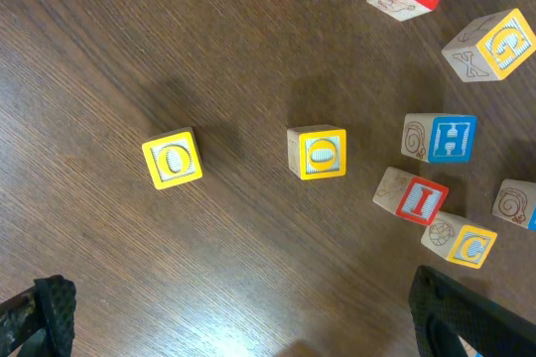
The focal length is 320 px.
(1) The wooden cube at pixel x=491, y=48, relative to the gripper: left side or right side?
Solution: right
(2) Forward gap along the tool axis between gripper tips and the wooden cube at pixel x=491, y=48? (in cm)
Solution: approx. 14.1 cm
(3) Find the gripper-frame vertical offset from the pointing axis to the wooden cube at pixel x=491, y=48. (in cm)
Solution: up: 5.9 cm
